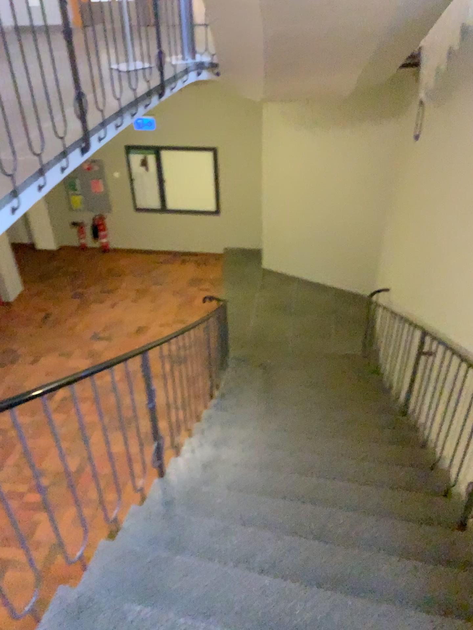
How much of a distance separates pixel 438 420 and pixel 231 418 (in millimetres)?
1483

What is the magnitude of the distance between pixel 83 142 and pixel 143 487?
84.4 inches

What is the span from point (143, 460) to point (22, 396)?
108cm

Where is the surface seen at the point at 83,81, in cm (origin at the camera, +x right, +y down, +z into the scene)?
(-94, -141, 325)

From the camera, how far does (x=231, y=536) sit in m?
2.37

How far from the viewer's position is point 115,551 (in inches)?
86.6

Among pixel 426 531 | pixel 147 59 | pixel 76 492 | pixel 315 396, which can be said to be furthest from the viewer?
pixel 315 396

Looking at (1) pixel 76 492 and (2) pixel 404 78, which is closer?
(1) pixel 76 492

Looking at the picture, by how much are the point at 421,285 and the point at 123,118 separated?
2.76m

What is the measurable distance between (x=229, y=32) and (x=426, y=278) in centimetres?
244

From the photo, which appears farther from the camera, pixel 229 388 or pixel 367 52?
pixel 229 388

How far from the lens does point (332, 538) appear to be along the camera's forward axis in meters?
2.44

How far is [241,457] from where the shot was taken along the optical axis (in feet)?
10.8

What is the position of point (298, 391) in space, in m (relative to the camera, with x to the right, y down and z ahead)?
(0.58, 0.77, 4.88)

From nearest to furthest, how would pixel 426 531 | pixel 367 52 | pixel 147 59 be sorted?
pixel 426 531 < pixel 367 52 < pixel 147 59

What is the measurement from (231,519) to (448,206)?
295cm

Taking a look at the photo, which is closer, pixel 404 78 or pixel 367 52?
pixel 367 52

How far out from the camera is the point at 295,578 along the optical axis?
212 cm

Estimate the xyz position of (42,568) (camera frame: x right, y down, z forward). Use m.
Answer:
(-0.69, 0.93, 1.88)

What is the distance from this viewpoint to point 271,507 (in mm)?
2688

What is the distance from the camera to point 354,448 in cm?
361

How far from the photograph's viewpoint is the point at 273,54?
374 centimetres

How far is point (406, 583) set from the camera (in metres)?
2.15
